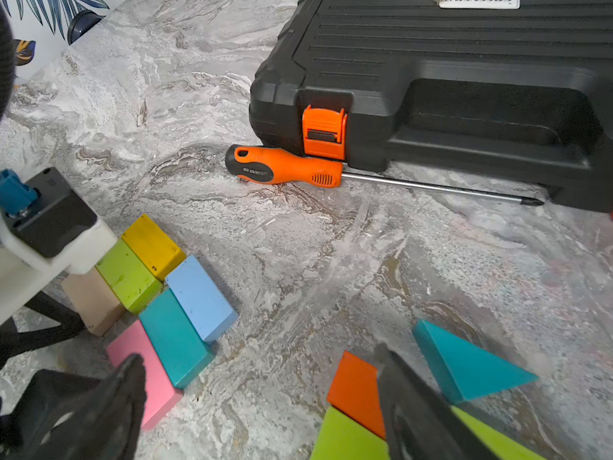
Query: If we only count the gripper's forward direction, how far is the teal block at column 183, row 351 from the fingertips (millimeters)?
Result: 85 mm in the pointing direction.
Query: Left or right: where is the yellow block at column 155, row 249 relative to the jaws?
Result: Left!
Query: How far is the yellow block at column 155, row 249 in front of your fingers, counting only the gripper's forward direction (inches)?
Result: 6.2 in or so.
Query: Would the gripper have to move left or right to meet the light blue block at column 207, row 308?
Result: I'd say left.
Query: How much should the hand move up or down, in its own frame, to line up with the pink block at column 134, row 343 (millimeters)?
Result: In the tool frame, the vertical correction needed to align with the pink block at column 134, row 343 is 105 mm down.
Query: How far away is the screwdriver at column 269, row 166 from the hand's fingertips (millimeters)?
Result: Roughly 196 mm.
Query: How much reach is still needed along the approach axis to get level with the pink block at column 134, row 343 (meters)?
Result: The pink block at column 134, row 343: 0.094 m.
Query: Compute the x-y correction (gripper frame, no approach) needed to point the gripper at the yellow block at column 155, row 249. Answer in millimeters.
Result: The sideways and vertical offset from the gripper's axis to the yellow block at column 155, row 249 is 96 mm to the left and 73 mm down.
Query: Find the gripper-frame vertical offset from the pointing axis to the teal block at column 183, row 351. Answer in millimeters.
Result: The gripper's vertical error to the teal block at column 183, row 351, expressed in its own frame, is 101 mm down.
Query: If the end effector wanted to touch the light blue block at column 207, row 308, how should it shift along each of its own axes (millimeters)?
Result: Shift 43 mm to the left, 86 mm down and 108 mm forward.
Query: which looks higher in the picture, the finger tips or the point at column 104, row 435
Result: The finger tips are higher in the picture.
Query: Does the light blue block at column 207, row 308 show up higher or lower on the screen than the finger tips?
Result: In the image, the light blue block at column 207, row 308 appears higher than the finger tips.
